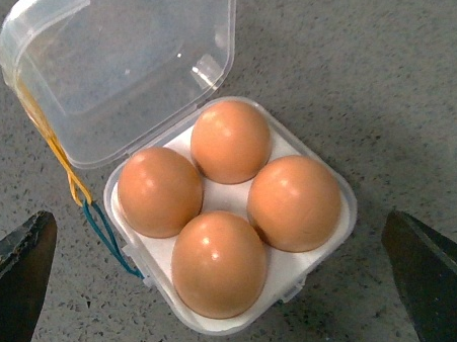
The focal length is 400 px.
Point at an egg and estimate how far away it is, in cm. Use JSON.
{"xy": [220, 251], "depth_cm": 16.2}
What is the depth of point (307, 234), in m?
0.173
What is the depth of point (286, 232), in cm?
17.5
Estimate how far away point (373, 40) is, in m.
0.296
